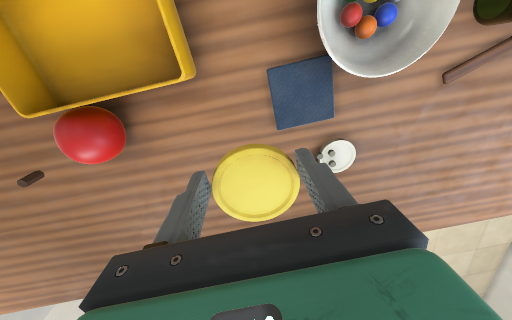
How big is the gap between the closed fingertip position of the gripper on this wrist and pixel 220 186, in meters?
0.029

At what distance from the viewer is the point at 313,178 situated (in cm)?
11.8

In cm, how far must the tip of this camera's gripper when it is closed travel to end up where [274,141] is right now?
16.5

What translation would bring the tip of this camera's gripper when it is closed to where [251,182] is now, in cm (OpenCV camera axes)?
(0.0, 1.0, 0.1)

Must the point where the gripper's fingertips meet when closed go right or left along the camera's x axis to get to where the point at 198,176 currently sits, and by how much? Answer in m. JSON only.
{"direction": "left", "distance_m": 0.041}

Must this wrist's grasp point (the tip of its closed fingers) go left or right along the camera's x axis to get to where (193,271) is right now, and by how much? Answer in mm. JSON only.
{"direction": "left", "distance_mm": 17}

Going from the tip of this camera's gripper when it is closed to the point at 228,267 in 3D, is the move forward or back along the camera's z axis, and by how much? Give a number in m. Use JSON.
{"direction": "back", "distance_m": 0.101}

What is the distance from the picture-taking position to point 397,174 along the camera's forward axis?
362mm

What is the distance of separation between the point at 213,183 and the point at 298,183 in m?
0.070

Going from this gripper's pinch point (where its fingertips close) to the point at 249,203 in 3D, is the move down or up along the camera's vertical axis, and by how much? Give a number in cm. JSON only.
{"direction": "down", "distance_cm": 3.0}

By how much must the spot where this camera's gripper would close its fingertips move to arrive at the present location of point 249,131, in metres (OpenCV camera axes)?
(-0.007, -0.053, 0.147)

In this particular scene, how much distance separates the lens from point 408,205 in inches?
15.61

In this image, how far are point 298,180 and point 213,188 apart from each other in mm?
71

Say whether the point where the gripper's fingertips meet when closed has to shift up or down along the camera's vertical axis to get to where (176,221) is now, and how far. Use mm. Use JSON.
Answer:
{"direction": "down", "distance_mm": 26}

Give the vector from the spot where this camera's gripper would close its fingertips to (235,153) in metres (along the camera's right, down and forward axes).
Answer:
(-0.012, -0.013, -0.013)

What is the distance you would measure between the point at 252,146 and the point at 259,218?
0.070 metres

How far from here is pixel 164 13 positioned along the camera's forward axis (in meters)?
0.193

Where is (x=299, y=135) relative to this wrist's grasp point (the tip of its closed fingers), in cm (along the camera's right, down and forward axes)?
(7.3, -4.8, 15.4)

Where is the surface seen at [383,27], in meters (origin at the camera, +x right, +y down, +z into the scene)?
(0.161, -0.167, 0.251)

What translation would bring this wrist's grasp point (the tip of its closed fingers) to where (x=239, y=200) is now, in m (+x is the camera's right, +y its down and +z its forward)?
(-0.011, 0.027, 0.009)
